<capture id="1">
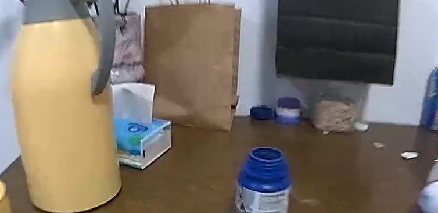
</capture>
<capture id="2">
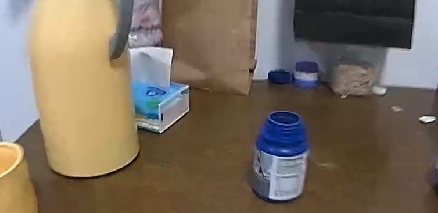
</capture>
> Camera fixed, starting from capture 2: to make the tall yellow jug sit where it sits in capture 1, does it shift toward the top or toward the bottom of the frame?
Toward the bottom.
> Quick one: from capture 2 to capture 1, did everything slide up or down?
Down.
